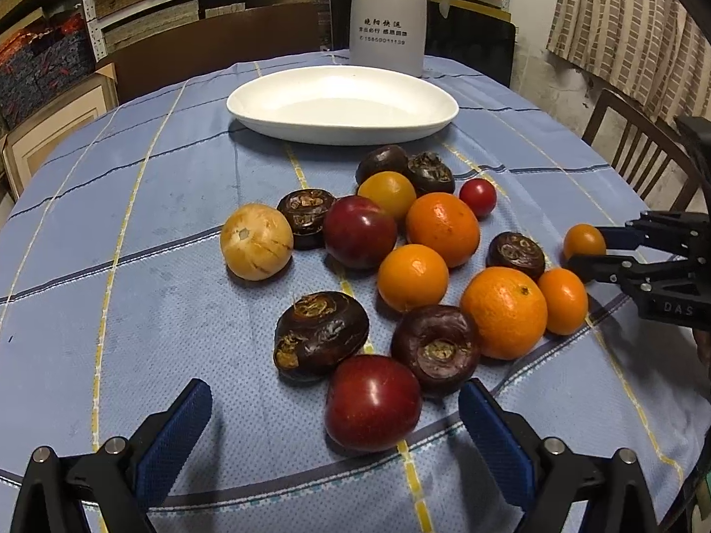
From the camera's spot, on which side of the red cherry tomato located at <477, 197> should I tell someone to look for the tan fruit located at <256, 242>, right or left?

left

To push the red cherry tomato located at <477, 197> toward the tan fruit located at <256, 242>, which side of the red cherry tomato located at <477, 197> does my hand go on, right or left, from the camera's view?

right

